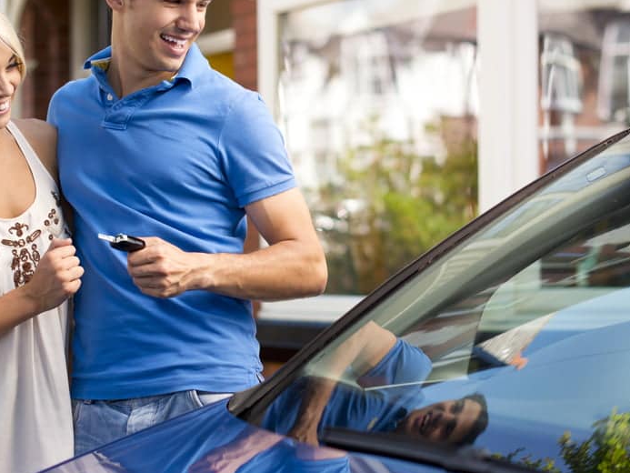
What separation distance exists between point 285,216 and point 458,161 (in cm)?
394

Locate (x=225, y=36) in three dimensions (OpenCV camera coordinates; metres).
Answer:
(-0.67, -1.47, 9.50)

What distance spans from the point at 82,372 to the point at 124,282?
0.74ft

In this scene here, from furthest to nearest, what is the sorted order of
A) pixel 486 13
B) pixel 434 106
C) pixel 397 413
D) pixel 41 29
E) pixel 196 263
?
1. pixel 41 29
2. pixel 434 106
3. pixel 486 13
4. pixel 196 263
5. pixel 397 413

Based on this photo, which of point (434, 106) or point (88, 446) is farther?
point (434, 106)

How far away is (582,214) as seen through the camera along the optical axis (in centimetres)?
230

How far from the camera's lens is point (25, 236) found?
2634mm

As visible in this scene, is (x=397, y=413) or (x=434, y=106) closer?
(x=397, y=413)

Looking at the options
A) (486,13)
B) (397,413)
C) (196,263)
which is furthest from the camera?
(486,13)

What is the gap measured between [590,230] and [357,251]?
471 cm

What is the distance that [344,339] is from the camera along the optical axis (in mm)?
2298

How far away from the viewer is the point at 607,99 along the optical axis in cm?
591

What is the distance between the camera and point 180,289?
247cm

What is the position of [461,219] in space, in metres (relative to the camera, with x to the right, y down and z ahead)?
(0.73, -0.08, 6.36)

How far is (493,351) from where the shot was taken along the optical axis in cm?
217

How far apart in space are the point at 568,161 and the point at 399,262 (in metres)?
4.41

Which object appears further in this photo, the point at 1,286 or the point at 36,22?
the point at 36,22

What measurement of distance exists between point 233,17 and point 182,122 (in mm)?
6995

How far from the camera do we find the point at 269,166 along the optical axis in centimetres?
269

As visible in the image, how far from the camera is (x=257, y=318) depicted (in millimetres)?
7306

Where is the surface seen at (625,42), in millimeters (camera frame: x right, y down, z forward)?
(1410, -882, 5855)

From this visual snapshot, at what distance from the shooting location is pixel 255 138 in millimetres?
2687

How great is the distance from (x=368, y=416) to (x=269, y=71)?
549cm
